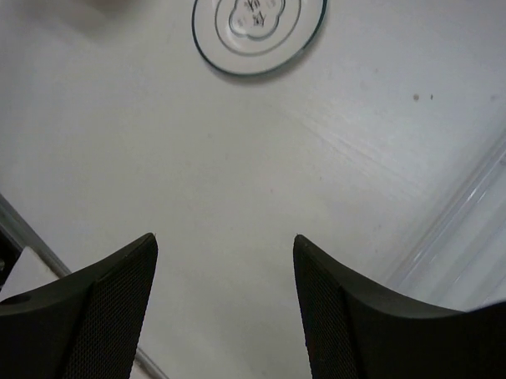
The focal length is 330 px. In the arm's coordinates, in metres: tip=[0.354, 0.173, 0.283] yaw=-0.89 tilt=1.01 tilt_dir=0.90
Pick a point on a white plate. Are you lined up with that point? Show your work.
White plate: pixel (243, 37)
Going straight down, the gripper lands at: (305, 236)
Offset right in the picture ≈ -0.077 m
Offset up in the picture ≈ 0.264 m
Picture right, in the arm's axes = (cos(yaw), sin(yaw)) = (cos(-0.89), sin(-0.89)) = (0.629, -0.777)
Picture up, in the arm's axes = (-sin(yaw), cos(yaw)) = (0.777, 0.629)
Move = offset right × picture right + offset up × picture up = -0.077 × (0.629, -0.777) + 0.264 × (0.777, 0.629) = (0.157, 0.226) m
Target = tip + move = (0.354, 0.173) + (0.157, 0.226) = (0.511, 0.399) m
Length of the move = √(0.157² + 0.226²) = 0.275 m
Lined up (within 0.02 m)? 0.275 ≥ 0.02, so no
